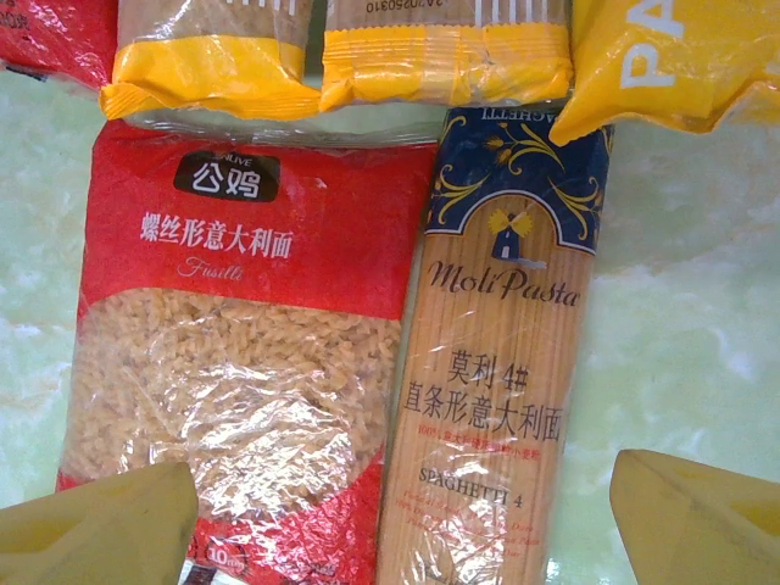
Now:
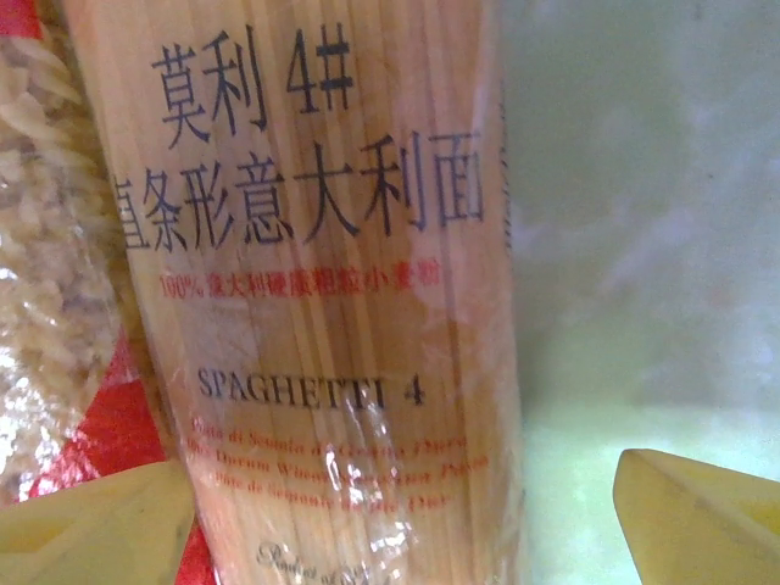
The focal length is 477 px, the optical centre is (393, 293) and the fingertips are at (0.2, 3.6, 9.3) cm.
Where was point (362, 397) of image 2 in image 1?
[497, 497]
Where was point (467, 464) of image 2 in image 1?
[530, 541]
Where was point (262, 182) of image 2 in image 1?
[483, 405]
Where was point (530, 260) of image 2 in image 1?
[569, 459]
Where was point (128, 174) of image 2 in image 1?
[423, 383]
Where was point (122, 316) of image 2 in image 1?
[385, 433]
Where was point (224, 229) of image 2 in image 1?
[460, 416]
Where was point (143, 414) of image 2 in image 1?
[378, 481]
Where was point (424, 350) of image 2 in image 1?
[526, 485]
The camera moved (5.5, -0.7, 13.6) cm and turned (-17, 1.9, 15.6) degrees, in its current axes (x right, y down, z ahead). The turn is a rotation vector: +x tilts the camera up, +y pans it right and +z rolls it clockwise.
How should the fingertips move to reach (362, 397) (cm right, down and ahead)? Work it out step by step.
Same point in image 1: (497, 497)
Lens distortion: small
Corrected for the turn = (497, 497) rotated by (17, -1.9, -15.6) degrees = (503, 315)
Shift in x = 503 - 362 = 141 px
Pixels from centre = 503 - 393 = 110 px
Depth = (focal length * move right - pixels from centre * move ahead) / shift = (477 * 5.5 - 110 * 13.6) / 141 = (2623.5 - 1496) / 141 = 1127.5 / 141 = 8.0 cm
Right of the camera = (x - centre x) * depth / focal length = (362 - 393) * 8.0 / 477 = -0.5 cm
Down from the camera = (y - centre y) * depth / focal length = (397 - 293) * 8.0 / 477 = 1.7 cm
Offset = (right, down, depth) - fingertips = (-0.5, 1.7, 8.0) - (0.2, 3.6, 9.3) = (-0.7, -1.9, -1.3) cm
Between the fingers? no
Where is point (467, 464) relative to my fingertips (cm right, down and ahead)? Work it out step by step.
Same point in image 1: (530, 541)
Lens distortion: small
Corrected for the turn = (530, 541) rotated by (17, -1.9, -15.6) degrees = (539, 343)
Shift in y = 343 - 464 = -121 px
Pixels from centre = 343 - 293 = 50 px
Depth = (focal length * move down - pixels from centre * move ahead) / shift = (477 * (-0.7) - 50 * 13.6) / (-121) = (-333.9 - 680) / (-121) = -1013.9 / (-121) = 8.4 cm
Right of the camera = (x - centre x) * depth / focal length = (467 - 393) * 8.4 / 477 = 1.3 cm
Down from the camera = (y - centre y) * depth / focal length = (464 - 293) * 8.4 / 477 = 3.0 cm
Offset = (right, down, depth) - fingertips = (1.3, 3.0, 8.4) - (0.2, 3.6, 9.3) = (1.1, -0.6, -0.9) cm
Between the fingers? yes
